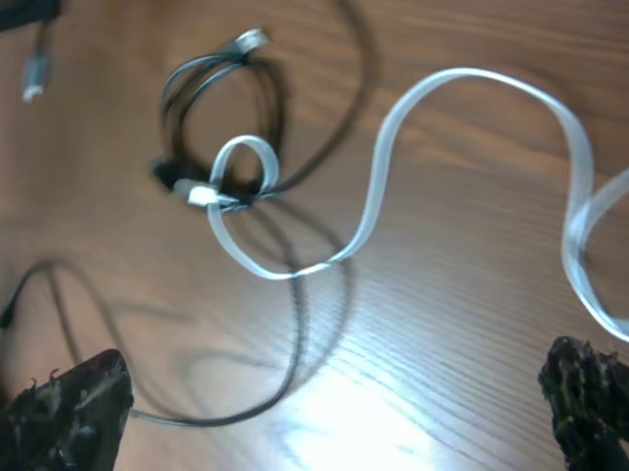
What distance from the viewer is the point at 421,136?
0.272 m

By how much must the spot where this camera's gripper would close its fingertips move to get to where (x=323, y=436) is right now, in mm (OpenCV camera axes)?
(4, 108, 205)

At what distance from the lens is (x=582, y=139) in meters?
0.233

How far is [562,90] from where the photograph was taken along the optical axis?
23.8cm

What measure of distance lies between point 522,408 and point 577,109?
176mm

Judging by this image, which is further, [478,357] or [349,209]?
[349,209]

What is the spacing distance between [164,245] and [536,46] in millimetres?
308

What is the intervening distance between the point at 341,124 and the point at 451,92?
76 millimetres

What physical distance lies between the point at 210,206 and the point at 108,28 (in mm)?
209

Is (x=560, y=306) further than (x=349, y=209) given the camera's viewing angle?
No

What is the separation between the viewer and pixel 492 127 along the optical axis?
9.99 inches

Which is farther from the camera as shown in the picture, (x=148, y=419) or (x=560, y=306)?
(x=148, y=419)

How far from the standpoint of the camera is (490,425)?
253mm

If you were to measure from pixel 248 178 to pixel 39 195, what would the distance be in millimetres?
253

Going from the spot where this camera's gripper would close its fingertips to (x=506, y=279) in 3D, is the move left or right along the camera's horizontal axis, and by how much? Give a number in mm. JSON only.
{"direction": "right", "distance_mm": 112}

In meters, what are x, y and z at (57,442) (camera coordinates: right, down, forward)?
(-0.045, 0.036, 0.075)

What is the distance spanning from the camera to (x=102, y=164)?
0.398 meters

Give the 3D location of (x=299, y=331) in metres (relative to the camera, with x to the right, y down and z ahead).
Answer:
(-0.011, 0.070, 0.308)

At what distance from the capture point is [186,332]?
353 millimetres

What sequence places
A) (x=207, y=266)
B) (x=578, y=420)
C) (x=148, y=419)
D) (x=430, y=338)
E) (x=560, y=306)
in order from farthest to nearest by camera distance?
(x=148, y=419) → (x=207, y=266) → (x=430, y=338) → (x=560, y=306) → (x=578, y=420)

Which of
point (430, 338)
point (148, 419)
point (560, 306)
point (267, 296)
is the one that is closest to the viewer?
point (560, 306)

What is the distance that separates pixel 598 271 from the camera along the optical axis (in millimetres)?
229

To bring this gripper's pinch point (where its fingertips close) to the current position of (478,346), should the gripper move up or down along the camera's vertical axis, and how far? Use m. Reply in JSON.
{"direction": "down", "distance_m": 0.033}

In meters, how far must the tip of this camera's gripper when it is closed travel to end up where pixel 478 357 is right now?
0.193

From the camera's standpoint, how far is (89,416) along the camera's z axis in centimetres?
8.3

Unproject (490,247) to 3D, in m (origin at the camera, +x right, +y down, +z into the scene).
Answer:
(0.107, 0.008, 0.254)

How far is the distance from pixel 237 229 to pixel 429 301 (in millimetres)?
154
